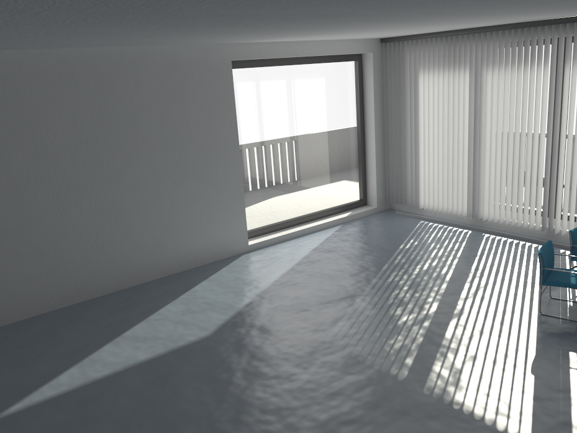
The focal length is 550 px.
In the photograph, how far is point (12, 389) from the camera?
531cm

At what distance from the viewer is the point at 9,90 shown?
6.39m

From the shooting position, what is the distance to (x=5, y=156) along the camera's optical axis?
21.2 ft

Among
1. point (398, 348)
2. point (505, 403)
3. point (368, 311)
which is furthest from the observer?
point (368, 311)

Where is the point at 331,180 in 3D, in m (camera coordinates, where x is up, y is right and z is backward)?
(0.67, 0.79, -10.20)

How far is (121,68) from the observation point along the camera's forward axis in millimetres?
7145

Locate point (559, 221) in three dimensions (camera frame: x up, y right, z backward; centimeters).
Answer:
(-7, 403, -814)

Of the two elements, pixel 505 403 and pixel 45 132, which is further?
pixel 45 132

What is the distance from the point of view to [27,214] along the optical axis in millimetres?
6726

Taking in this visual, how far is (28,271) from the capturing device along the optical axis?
6.84m

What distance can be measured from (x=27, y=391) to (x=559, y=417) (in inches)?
186

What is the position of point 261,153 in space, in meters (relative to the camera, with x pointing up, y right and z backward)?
(1.04, -0.44, -9.13)

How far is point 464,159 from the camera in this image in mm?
9119

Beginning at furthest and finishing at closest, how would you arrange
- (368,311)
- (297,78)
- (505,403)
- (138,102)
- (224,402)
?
1. (297,78)
2. (138,102)
3. (368,311)
4. (224,402)
5. (505,403)

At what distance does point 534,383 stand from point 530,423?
0.60 meters

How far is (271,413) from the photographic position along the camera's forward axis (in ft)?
15.2

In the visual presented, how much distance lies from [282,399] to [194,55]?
5.00m

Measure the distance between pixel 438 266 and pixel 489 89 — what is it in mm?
3000

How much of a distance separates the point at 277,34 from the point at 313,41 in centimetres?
236

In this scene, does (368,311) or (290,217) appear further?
(290,217)

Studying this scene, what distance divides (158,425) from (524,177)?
6.95 meters

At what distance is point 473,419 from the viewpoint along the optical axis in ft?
14.3

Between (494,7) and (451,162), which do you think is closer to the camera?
(494,7)
